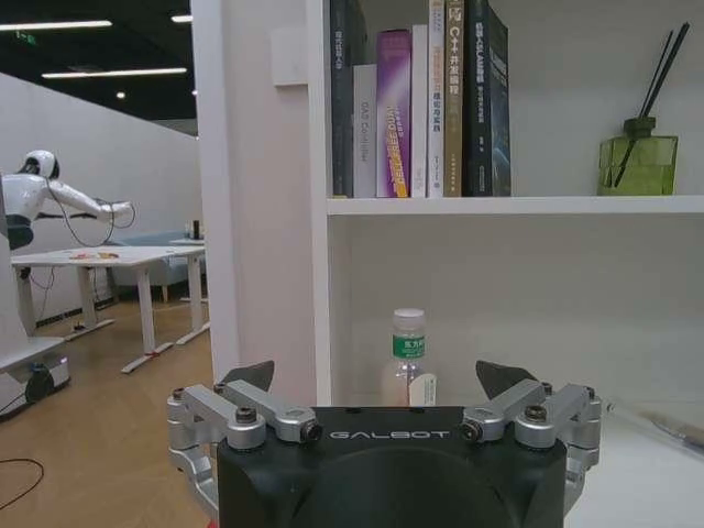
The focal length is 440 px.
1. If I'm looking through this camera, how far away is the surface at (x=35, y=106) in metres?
3.92 meters
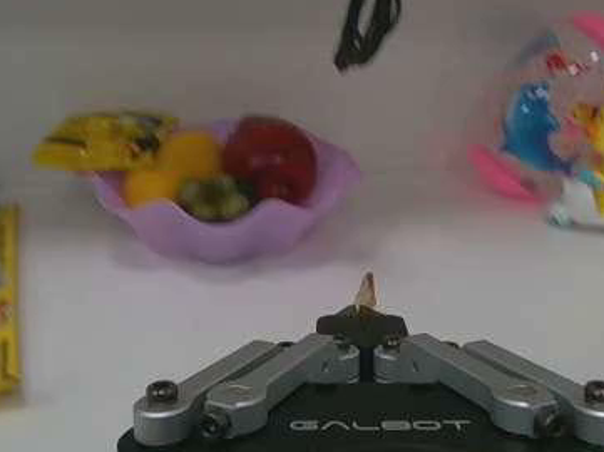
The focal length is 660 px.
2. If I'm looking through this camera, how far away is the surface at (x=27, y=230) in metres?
0.52 meters
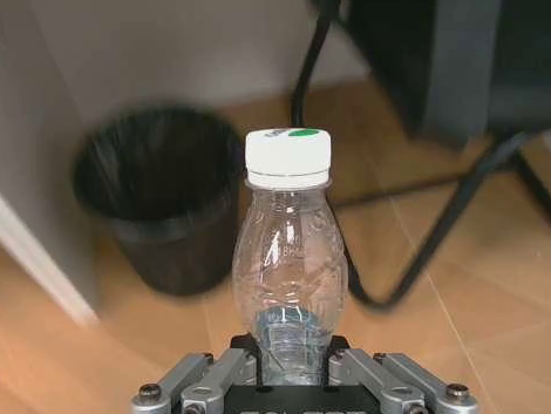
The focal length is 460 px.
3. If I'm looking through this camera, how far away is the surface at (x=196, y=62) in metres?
1.03 meters
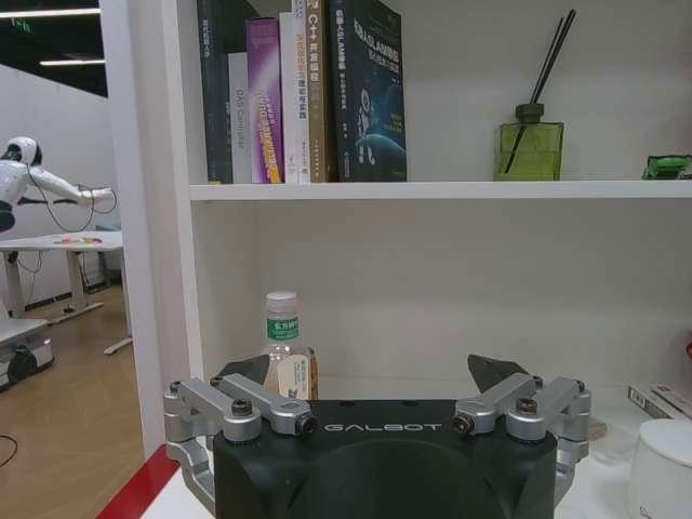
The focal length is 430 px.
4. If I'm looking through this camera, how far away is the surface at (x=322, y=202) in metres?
0.73 meters
